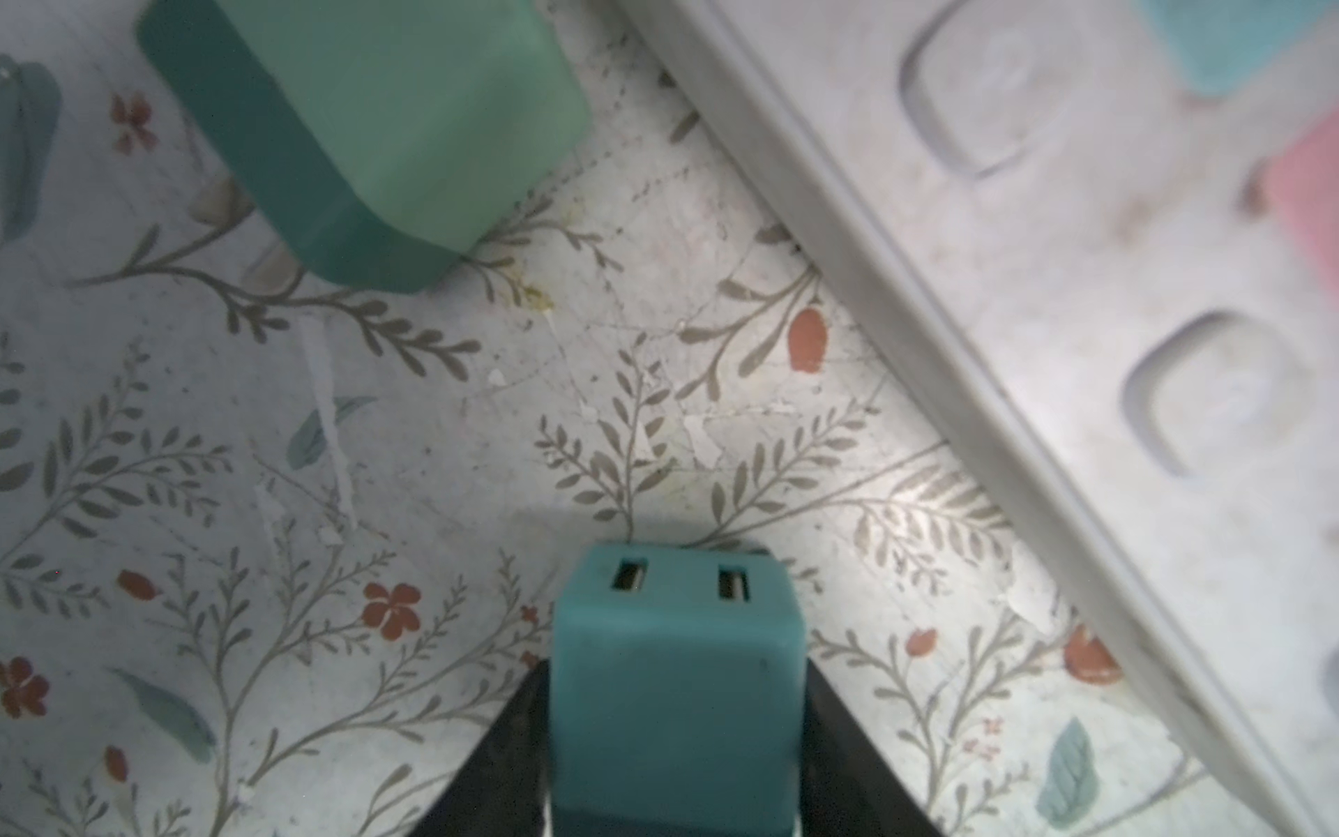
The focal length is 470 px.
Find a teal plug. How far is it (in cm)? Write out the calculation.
Location: (676, 681)
Opposite edges: (551, 690), (804, 690)
Size in the image = 804 - 551 = 253 px
Physical size ≈ 3.9 cm
Depth = focal length × physical size / size in the image = 470 × 3.9 / 253 = 7.2 cm
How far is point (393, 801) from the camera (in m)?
0.112
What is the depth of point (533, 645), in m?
0.102
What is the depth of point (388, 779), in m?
0.111
